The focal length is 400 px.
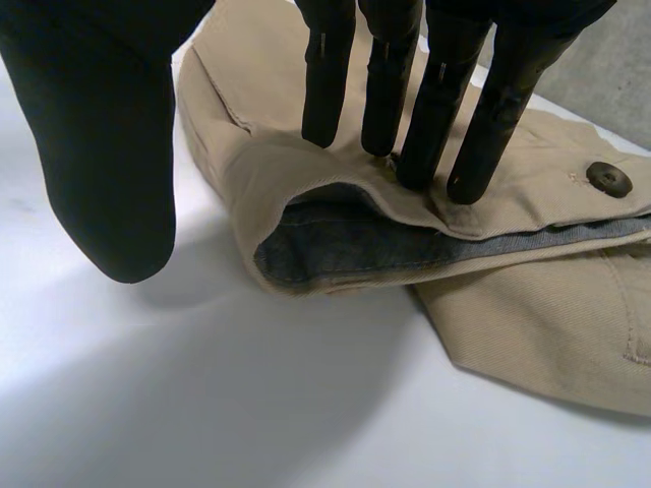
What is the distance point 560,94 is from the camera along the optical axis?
627 mm

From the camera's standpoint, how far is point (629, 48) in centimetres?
56.1

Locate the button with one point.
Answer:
(609, 178)

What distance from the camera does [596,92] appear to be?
0.60 meters

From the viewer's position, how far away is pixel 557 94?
2.066 feet

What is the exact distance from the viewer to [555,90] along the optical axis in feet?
2.06

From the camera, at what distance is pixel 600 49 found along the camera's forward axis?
580mm

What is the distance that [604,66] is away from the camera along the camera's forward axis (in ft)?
1.91

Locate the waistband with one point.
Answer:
(336, 237)

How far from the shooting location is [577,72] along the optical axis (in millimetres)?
606
